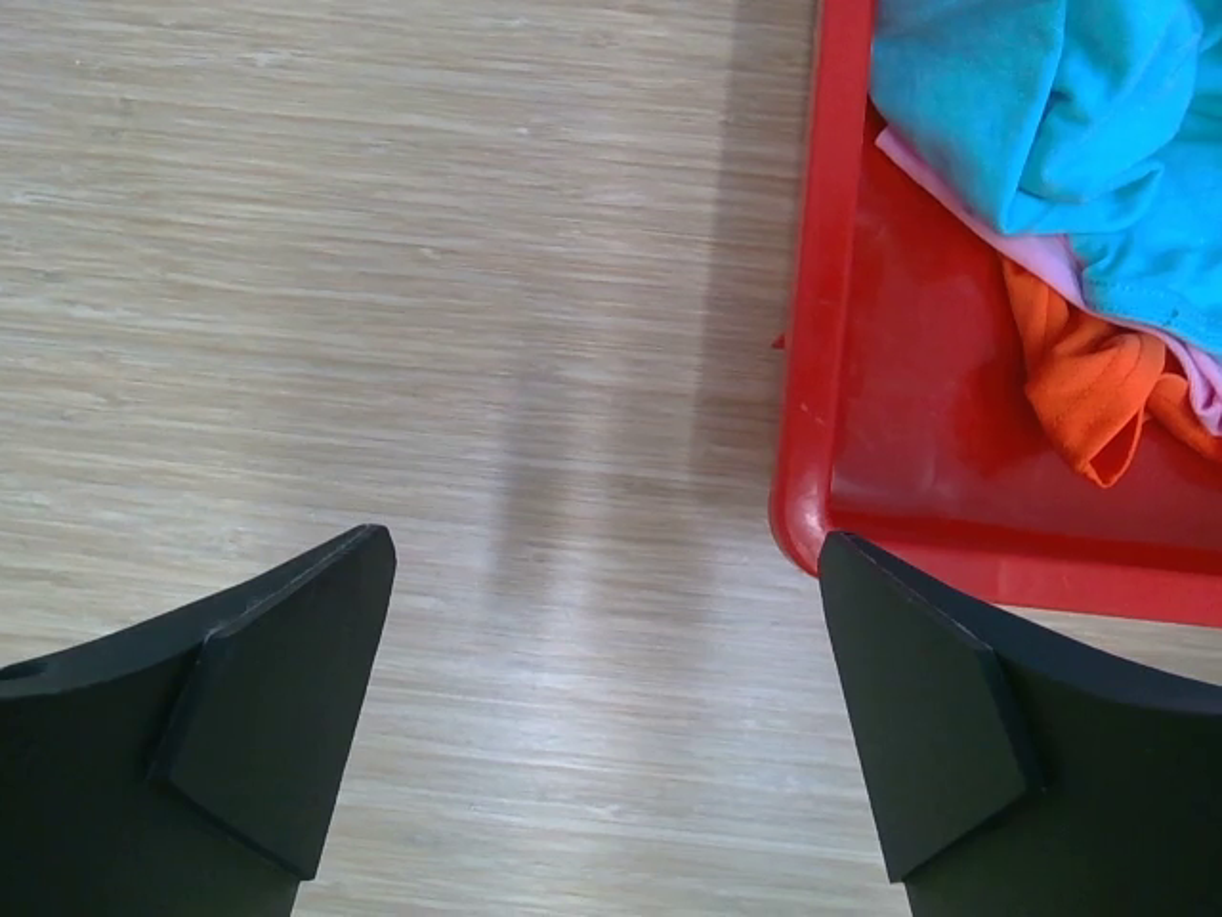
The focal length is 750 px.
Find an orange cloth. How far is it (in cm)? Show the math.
Pixel: (1098, 392)
Opposite edges: (1031, 406), (1152, 336)
Size in pixels = √((1152 − 1031)² + (406 − 336)²) = 140 px
True size ≈ 4.4 cm
Distance = focal length × true size ÷ size in pixels = 750 × 4.4 ÷ 140 = 23.6 cm
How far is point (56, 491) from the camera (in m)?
0.276
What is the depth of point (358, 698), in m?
0.133
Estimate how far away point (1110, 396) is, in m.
0.223
